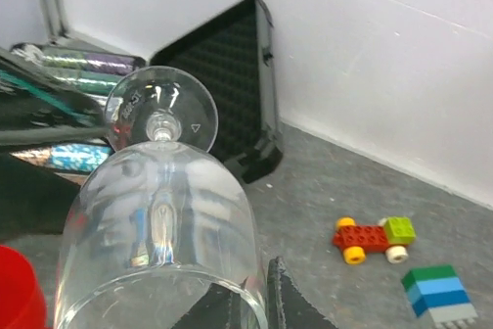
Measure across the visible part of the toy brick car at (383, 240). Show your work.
Real size ≈ 10.9 cm
Opposite edges: (333, 240), (413, 240)
Size in the image = 413 - 333 = 80 px
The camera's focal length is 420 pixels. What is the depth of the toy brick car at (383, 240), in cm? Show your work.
Distance from the camera = focal length · real size / size in the image = 420 · 10.9 / 80 = 57.2 cm
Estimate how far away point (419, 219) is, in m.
0.653
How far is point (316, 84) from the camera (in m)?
0.700
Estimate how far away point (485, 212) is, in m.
0.690
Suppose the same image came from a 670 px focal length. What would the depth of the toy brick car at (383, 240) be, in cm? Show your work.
Distance from the camera = focal length · real size / size in the image = 670 · 10.9 / 80 = 91.3 cm
